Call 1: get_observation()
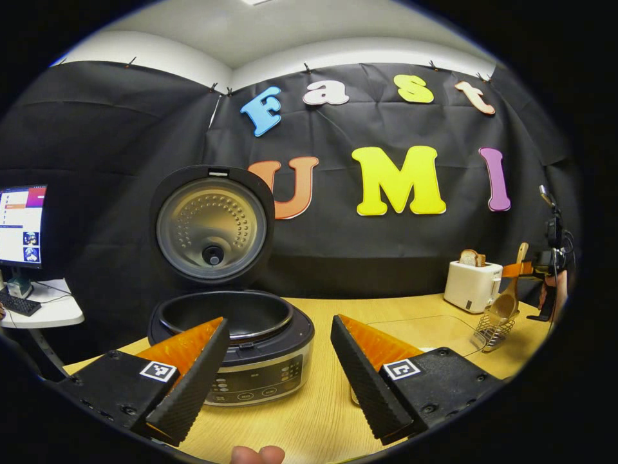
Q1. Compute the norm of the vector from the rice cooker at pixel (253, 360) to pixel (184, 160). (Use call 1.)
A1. 40.7 inches

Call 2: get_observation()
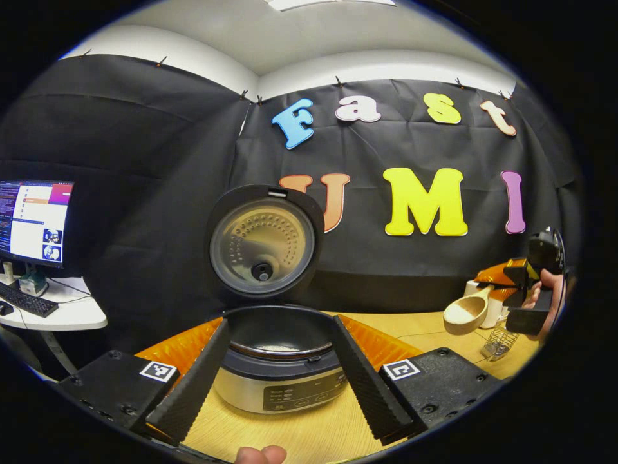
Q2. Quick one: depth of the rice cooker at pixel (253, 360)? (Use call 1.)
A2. 6.1 inches

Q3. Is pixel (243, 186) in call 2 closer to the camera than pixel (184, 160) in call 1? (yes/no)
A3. yes

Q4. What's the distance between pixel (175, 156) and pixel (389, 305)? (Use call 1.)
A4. 45.6 inches

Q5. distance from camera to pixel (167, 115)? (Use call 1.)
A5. 26.7 inches

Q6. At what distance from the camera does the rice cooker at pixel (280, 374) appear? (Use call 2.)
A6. 6.7 inches

